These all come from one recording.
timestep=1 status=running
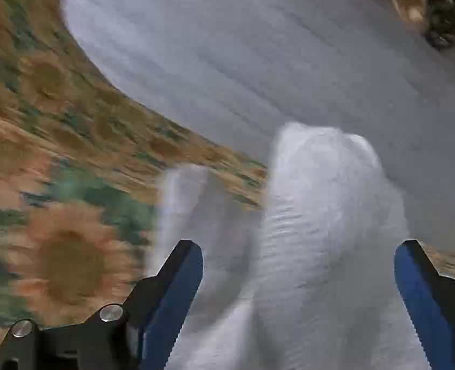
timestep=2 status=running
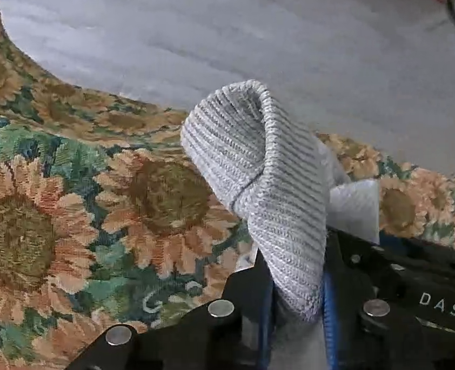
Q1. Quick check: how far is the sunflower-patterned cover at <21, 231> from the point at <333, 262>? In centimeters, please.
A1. 15.5 centimeters

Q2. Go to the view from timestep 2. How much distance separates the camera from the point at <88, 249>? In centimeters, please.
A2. 17.0 centimeters

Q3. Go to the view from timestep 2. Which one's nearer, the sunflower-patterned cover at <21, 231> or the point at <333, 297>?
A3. the point at <333, 297>

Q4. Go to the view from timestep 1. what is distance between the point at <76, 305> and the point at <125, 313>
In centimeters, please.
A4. 13.3 centimeters

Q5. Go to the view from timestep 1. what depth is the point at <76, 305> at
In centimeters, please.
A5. 18.9 centimeters

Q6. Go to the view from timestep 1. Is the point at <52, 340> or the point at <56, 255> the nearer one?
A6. the point at <52, 340>

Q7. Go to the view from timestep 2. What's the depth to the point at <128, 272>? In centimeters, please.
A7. 17.8 centimeters

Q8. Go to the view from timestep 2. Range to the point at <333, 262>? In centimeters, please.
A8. 9.8 centimeters

